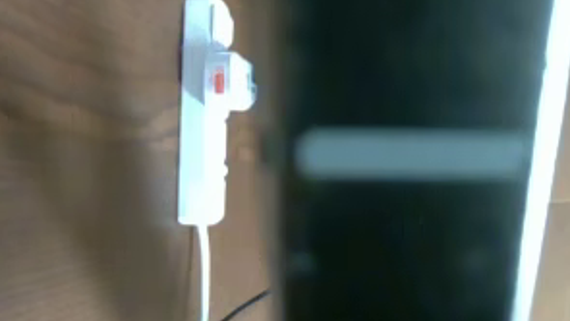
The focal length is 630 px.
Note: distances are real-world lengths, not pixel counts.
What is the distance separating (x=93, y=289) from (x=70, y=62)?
151 mm

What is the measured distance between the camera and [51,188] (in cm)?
40.0

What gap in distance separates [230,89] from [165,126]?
6.2cm

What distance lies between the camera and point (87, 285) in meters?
0.44

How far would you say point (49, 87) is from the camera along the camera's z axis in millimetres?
394

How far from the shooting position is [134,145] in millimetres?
499

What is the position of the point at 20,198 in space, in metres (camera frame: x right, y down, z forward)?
(-0.142, 0.019, 0.373)

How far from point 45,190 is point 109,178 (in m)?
0.07

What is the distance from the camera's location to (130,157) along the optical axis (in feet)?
1.63

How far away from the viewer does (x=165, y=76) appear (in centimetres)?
54.9

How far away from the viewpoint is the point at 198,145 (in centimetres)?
57.1

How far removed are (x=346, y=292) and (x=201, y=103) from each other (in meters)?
0.53

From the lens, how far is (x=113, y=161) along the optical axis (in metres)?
0.47

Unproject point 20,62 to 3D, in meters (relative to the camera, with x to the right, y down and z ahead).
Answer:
(-0.144, -0.055, 0.367)

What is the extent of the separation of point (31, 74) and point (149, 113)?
0.494ft

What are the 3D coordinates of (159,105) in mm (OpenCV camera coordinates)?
(-102, -47, 543)

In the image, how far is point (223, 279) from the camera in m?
0.69
